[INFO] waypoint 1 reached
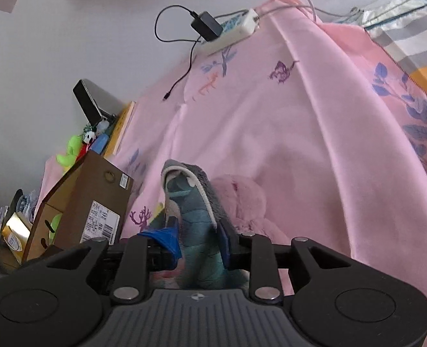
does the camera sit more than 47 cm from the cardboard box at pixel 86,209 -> nope
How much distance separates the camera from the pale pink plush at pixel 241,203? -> 17 cm
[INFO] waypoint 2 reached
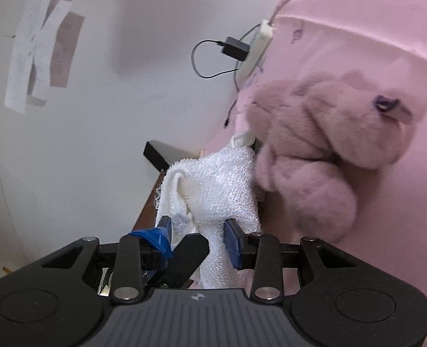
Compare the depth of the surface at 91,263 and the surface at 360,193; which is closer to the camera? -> the surface at 91,263
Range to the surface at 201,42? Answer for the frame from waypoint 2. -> 66 cm
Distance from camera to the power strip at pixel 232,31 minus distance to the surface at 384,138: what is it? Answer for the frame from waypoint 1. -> 29 cm
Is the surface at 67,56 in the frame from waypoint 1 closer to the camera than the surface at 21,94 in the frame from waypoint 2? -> nope
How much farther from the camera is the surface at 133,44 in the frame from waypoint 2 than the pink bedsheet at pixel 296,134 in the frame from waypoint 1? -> 42 cm
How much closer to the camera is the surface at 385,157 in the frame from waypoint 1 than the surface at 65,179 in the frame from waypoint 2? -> 86 cm
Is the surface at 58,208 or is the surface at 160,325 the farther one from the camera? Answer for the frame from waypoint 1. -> the surface at 58,208
